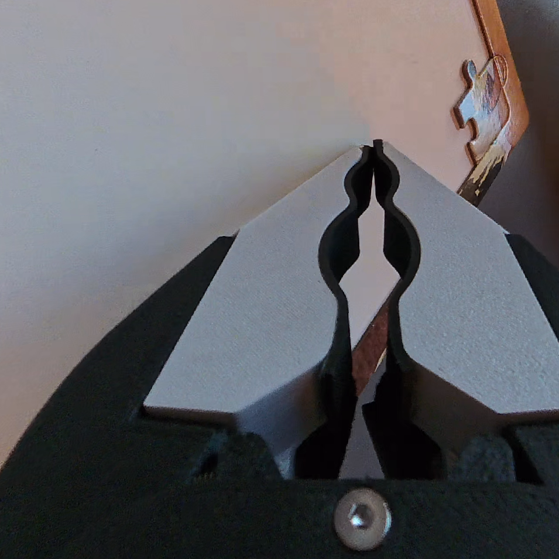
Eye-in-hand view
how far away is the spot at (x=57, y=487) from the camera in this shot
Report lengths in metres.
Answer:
approx. 0.069 m
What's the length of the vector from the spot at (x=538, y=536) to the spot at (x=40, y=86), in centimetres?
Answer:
approx. 10.4 cm
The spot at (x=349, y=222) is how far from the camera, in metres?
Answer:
approx. 0.103 m
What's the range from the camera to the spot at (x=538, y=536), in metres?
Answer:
approx. 0.050 m
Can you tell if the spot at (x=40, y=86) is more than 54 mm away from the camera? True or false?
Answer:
true
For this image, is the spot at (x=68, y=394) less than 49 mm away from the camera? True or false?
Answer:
false
